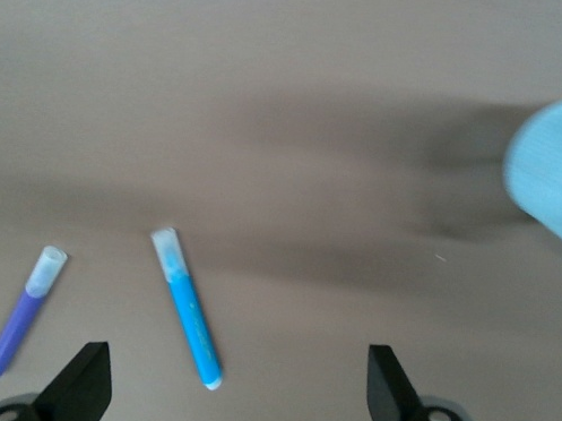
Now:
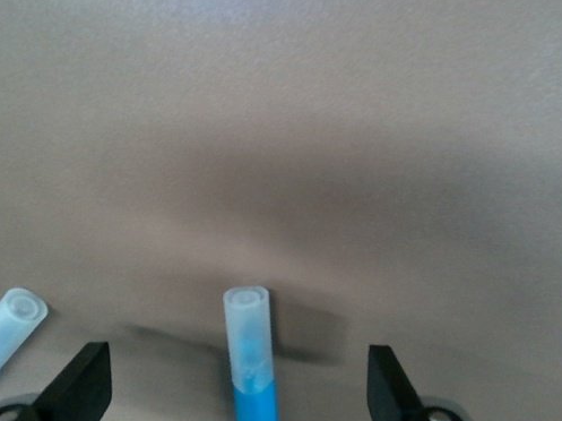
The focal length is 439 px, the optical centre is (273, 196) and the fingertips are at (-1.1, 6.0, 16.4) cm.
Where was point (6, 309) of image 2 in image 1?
[45, 256]
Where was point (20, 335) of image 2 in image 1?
[56, 269]
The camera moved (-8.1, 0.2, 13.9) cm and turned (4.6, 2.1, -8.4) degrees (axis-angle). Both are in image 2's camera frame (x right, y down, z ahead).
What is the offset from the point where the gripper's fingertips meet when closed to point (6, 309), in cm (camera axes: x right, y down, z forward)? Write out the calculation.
Same point in image 1: (45, 256)
Lens distortion: small
With the camera's turn undone = (45, 256) rotated by (-4.6, -2.1, 8.4) degrees = (12, 257)
Parallax in y = 257 − 309 = -52 px
Pixels from centre = 257 − 196 = 61 px
Depth = (focal length × move down − pixels from centre × move ahead) / parallax = (439 × 0.2 − 61 × 13.9) / (-52) = (87.8 − 847.9) / (-52) = -760.1 / (-52) = 14.6 cm
Right of the camera = (x − centre x) × depth / focal length = (6 − 273) × 14.6 / 439 = -8.9 cm
Down from the camera = (y − centre y) × depth / focal length = (309 − 196) × 14.6 / 439 = 3.8 cm
Offset = (right, down, depth) − fingertips = (-8.9, 3.8, 14.6) − (-1.1, 6.0, 16.4) = (-7.8, -2.2, -1.8) cm
Is that point where the fingertips would close? no
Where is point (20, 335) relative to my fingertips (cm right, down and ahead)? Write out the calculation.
Same point in image 1: (56, 269)
Lens distortion: small
With the camera's turn undone = (56, 269) rotated by (-4.6, -2.1, 8.4) degrees = (21, 272)
Parallax in y = 272 − 335 = -63 px
Pixels from centre = 272 − 196 = 76 px
Depth = (focal length × move down − pixels from centre × move ahead) / parallax = (439 × 0.2 − 76 × 13.9) / (-63) = (87.8 − 1056.4) / (-63) = -968.6 / (-63) = 15.4 cm
Right of the camera = (x − centre x) × depth / focal length = (20 − 273) × 15.4 / 439 = -8.9 cm
Down from the camera = (y − centre y) × depth / focal length = (335 − 196) × 15.4 / 439 = 4.9 cm
Offset = (right, down, depth) − fingertips = (-8.9, 4.9, 15.4) − (-1.1, 6.0, 16.4) = (-7.8, -1.1, -1.0) cm
Is that point where the fingertips would close? no
